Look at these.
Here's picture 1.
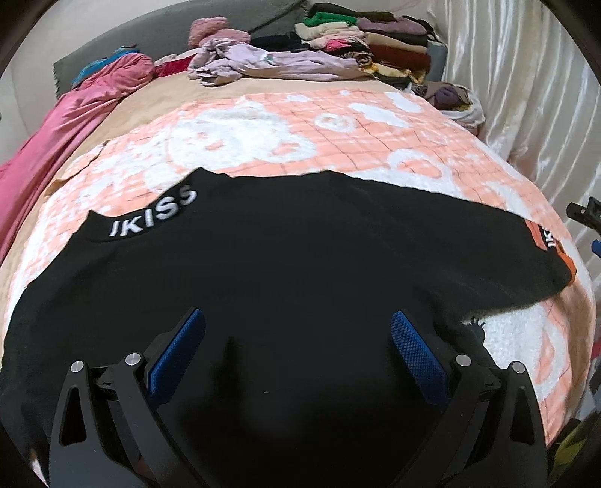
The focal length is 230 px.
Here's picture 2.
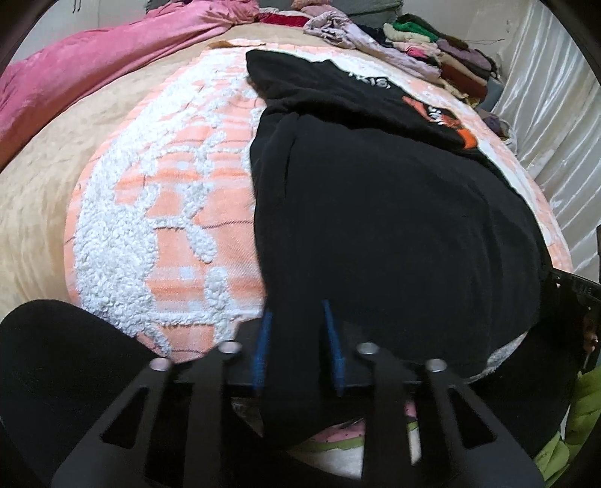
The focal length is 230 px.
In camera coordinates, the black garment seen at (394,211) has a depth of 14.8 centimetres.
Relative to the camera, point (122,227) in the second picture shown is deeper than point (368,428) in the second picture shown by 7.1 centimetres.
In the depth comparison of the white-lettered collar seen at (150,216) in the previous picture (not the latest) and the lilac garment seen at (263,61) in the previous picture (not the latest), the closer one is the white-lettered collar.
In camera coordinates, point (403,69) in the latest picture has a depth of 65.5 centimetres.
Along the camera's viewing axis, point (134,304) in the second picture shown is 10.4 centimetres out.
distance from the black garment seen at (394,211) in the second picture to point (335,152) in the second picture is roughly 6.0 centimetres
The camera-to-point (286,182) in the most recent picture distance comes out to 13.3 centimetres.
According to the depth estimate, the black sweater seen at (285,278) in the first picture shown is 15.0 centimetres from the camera.
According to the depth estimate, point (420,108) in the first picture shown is 44.0 centimetres from the camera.
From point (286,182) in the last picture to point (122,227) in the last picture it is 11.0 centimetres.
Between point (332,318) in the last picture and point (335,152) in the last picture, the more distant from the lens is point (335,152) in the last picture.
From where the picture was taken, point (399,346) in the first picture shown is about 10.3 centimetres away.
